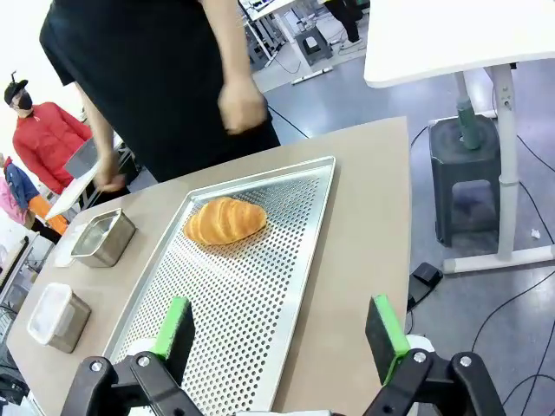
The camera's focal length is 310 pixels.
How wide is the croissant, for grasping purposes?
66mm

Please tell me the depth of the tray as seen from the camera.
332mm

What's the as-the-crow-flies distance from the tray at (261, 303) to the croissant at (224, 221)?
126mm

